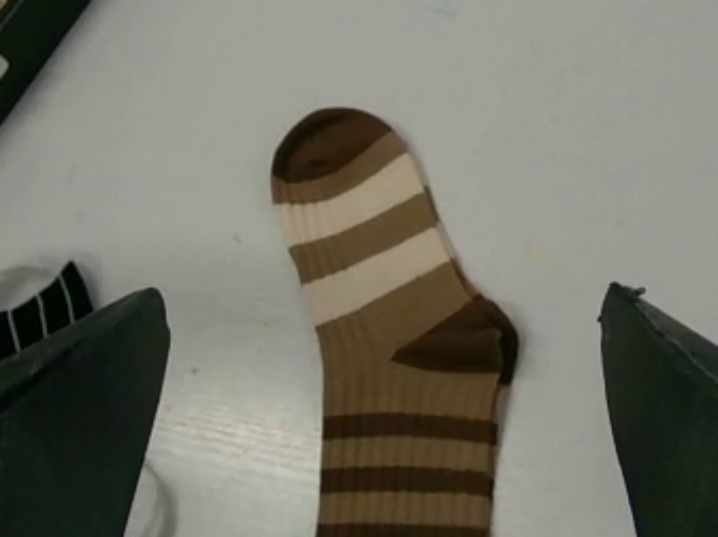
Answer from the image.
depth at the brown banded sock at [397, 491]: 0.38 m
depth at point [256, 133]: 0.49 m
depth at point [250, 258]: 0.46 m
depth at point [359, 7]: 0.51 m
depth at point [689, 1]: 0.45 m
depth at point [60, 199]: 0.51 m
